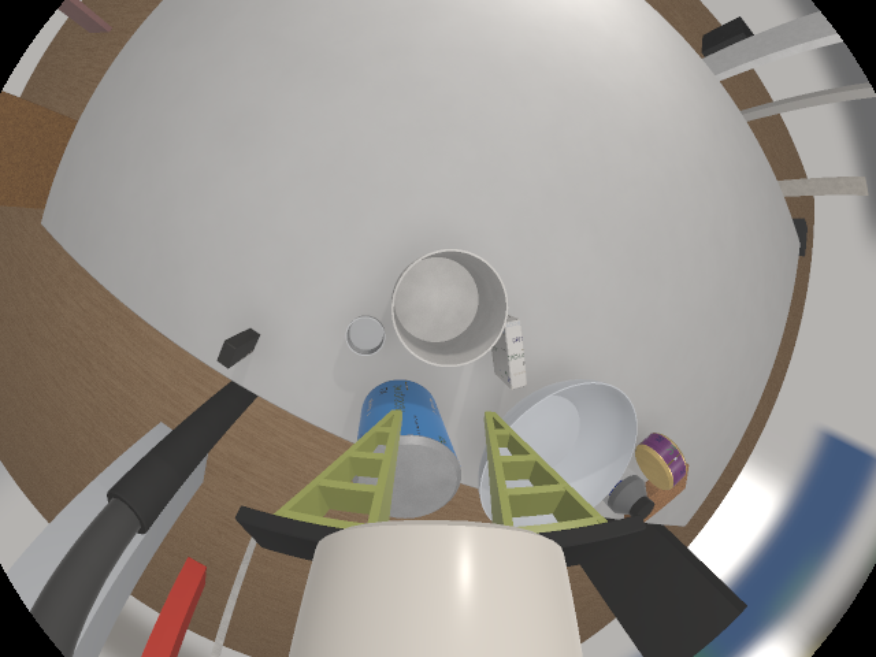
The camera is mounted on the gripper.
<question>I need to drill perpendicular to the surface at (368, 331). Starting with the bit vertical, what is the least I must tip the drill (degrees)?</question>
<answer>0 deg</answer>
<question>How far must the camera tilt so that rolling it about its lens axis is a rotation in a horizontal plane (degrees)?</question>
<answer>14 deg</answer>
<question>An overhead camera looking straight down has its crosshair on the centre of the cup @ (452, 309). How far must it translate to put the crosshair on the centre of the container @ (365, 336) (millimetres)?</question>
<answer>70 mm</answer>
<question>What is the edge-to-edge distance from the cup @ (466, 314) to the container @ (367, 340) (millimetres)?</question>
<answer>12 mm</answer>
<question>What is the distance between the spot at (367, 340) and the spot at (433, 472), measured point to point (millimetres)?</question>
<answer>133 mm</answer>
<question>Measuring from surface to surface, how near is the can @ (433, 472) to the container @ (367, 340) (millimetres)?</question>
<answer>31 mm</answer>
